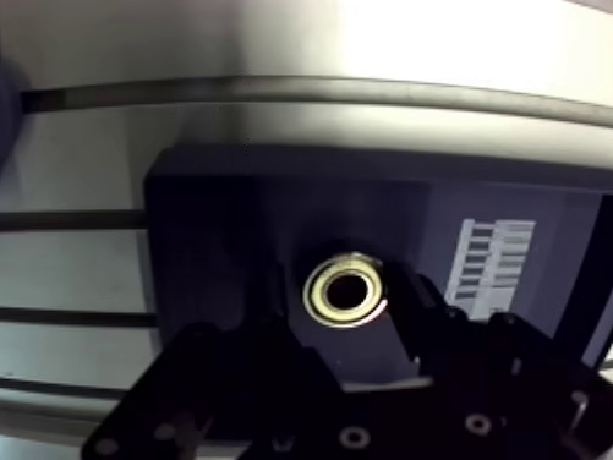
pixel of the printed label - (x=491, y=263)
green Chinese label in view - 0.
the dark tray @ (x=228, y=220) depth from viewpoint - 17.0 cm.
viewer distance to point (x=359, y=100) - 16.7 cm.
